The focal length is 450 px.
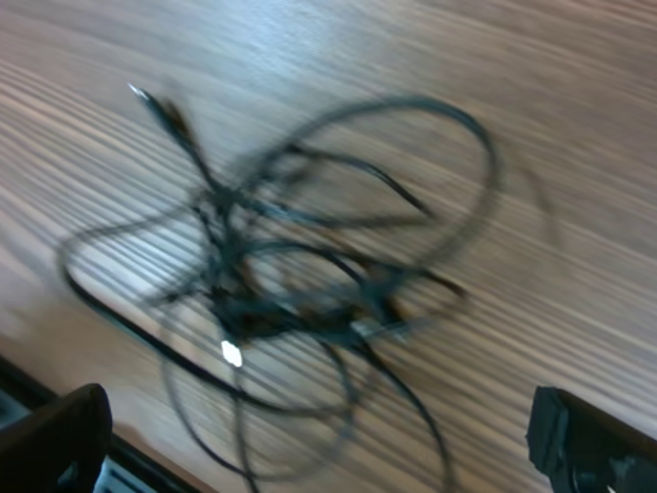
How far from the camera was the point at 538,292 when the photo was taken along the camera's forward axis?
20.9 cm

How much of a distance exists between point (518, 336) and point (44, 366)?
352 mm

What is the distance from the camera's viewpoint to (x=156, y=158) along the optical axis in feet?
0.894

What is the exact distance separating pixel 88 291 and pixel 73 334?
0.141 feet

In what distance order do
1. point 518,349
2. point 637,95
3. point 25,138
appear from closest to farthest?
point 637,95, point 518,349, point 25,138

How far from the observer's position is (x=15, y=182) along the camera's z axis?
0.322 meters

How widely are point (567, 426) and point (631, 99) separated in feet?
0.518

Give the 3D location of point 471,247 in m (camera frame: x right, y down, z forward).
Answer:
(0.070, 0.000, 0.216)

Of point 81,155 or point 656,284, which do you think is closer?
point 656,284

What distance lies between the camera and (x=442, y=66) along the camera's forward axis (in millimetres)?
205

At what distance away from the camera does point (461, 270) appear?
220mm

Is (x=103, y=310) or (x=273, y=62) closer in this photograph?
(x=273, y=62)

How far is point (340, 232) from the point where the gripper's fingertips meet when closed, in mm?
150

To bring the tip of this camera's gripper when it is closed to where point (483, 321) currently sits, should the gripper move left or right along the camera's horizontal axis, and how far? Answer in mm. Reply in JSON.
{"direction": "right", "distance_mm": 78}

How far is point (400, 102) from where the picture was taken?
21.5 centimetres

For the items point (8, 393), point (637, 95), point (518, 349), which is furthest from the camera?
point (8, 393)

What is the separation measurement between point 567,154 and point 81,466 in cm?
20.5

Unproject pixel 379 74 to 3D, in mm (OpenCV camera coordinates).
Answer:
(25, -84, 216)

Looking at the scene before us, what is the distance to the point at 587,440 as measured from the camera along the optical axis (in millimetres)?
78

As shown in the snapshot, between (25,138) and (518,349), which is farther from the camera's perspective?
(25,138)

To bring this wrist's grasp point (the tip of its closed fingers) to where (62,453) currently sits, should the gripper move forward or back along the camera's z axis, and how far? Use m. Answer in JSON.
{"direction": "back", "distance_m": 0.018}

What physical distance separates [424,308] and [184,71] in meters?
0.189

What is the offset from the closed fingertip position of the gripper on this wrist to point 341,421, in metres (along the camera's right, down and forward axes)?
(0.008, 0.068, 0.167)

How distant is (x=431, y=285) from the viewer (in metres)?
0.227

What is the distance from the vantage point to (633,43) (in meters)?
0.178

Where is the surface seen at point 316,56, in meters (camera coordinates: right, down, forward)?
(-0.006, -0.096, 0.225)

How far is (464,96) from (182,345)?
22.8 centimetres
